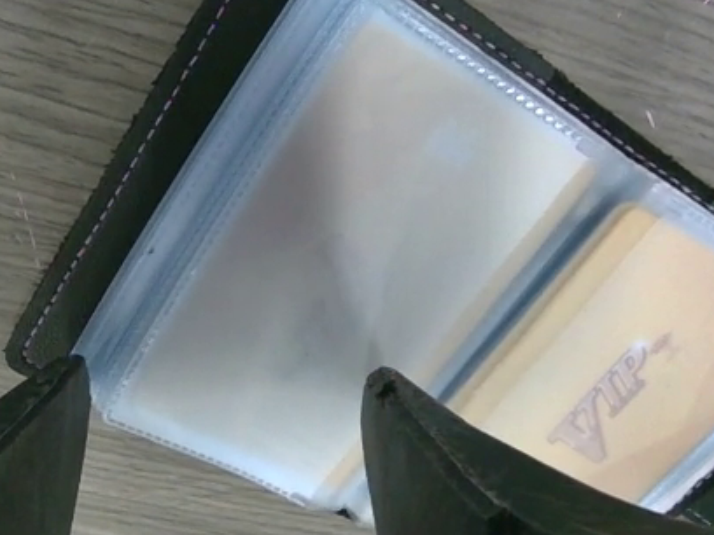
The camera is separated from the surface at column 315, row 528 by 185 millimetres.
The surface at column 287, row 119 lies at roughly 131 millimetres from the camera.
The depth gap between the surface at column 343, row 280 and the farther surface at column 91, row 525 is 26 millimetres.
From the surface at column 343, row 280 to the surface at column 79, row 97 it is 59 millimetres.
The photo places the surface at column 79, row 97 at a depth of 129 millimetres.
